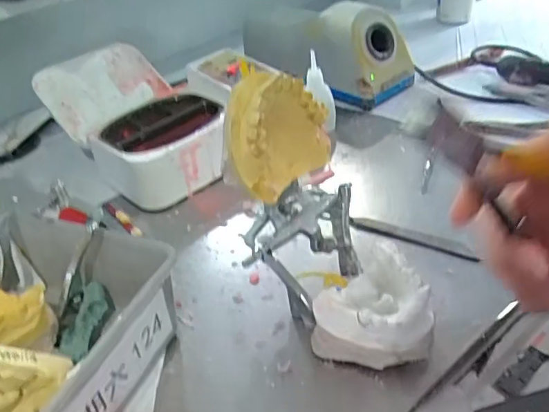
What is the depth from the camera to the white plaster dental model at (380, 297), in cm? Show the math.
Opposite edges: (376, 241), (375, 369)
True span parallel to the image plane ≈ 7.9 cm
Span in the image = √((376 − 375)² + (369 − 241)²) = 128 px
Focal length ≈ 520 px
Depth = focal length × true span / span in the image = 520 × 7.9 / 128 = 32.1 cm
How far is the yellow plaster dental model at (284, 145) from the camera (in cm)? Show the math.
Opposite edges: (272, 72), (272, 203)
True span parallel to the image plane ≈ 7.5 cm
Span in the image = 203 − 72 = 131 px
Depth = focal length × true span / span in the image = 520 × 7.5 / 131 = 29.8 cm
